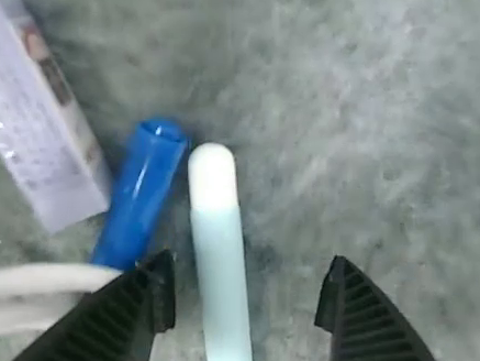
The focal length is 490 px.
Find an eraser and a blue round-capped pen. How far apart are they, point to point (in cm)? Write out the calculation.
Eraser: at (8, 91), depth ~ 10.0 cm
Blue round-capped pen: at (136, 195), depth ~ 11.3 cm
Gap in the image plane ~ 3.2 cm
Depth gap = 11.3 - 10.0 = 1.3 cm
Total distance = sqrt(gap in the image plane**2 + depth gap**2) = sqrt(3.2**2 + 1.3**2) = 3.5 cm
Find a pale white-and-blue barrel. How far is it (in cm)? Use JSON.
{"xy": [216, 244], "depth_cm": 11.9}
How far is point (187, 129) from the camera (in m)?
0.122
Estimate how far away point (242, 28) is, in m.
0.116
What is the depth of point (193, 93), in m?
0.119
